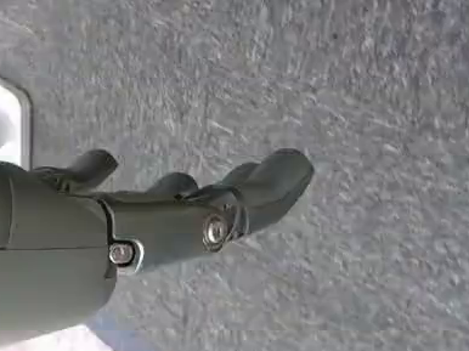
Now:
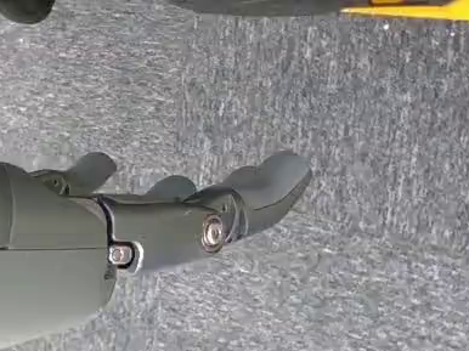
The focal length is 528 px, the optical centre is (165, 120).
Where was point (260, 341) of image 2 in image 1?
[301, 236]
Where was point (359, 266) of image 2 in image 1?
[425, 170]
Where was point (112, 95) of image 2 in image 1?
out of view
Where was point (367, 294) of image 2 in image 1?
[431, 202]
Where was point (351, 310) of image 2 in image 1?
[408, 217]
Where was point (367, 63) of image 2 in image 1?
out of view
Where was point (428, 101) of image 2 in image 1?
out of view
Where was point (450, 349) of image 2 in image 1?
out of view
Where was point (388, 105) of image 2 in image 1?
out of view
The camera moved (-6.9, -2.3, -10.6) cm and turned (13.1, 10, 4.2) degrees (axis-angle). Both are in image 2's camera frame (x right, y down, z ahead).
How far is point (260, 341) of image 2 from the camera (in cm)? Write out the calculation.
In image 1: (301, 236)
Lens distortion: small
Corrected for the turn = (301, 236) rotated by (-13.1, -10, -4.2) degrees = (225, 358)
Disparity in x = 225 − 260 = -35 px
Pixels from centre = 225 − 165 = 60 px
Depth = (focal length × move right − pixels from centre × move ahead) / disparity = (528 × (-6.9) − 60 × (-10.6)) / (-35) = (-3643.2 − (-636)) / (-35) = -3007.2 / (-35) = 85.9 cm
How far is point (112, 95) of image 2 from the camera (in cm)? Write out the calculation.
In image 1: out of view, so can't triangulate
Depth by eye ≈ 97.9 cm
